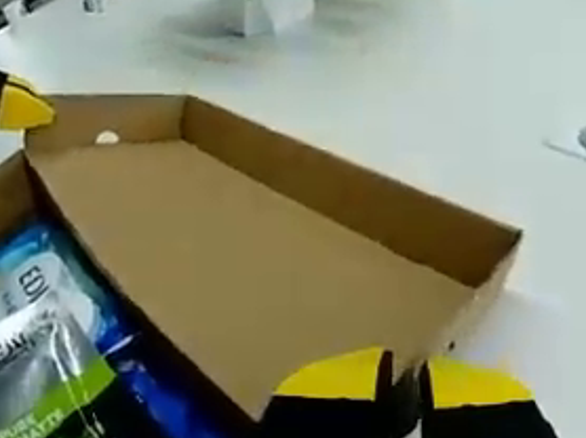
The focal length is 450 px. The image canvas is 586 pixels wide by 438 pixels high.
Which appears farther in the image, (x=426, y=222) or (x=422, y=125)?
(x=422, y=125)

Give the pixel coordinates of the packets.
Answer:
[43, 403]

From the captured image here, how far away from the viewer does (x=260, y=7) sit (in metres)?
0.545

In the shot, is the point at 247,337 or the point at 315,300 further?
the point at 315,300

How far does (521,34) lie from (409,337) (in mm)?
453

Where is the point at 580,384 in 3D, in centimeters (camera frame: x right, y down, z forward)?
(13.8, 9.1, 18.1)

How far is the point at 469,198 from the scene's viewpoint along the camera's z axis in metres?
0.290

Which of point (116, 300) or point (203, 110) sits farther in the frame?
point (203, 110)

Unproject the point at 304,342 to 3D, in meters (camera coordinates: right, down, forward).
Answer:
(0.003, 0.049, 0.173)

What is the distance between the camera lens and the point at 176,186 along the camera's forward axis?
0.953ft

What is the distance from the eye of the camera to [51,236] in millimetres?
292

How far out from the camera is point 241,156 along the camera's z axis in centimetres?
32.6

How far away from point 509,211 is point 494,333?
9.7 centimetres

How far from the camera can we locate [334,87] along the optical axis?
434mm

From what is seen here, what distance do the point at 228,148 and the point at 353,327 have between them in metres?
0.192

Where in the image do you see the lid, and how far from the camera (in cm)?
(254, 262), 22.4 cm

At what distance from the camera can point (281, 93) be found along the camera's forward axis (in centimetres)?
44.4

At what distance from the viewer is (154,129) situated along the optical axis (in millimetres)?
359

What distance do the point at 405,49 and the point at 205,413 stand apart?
44.1 centimetres
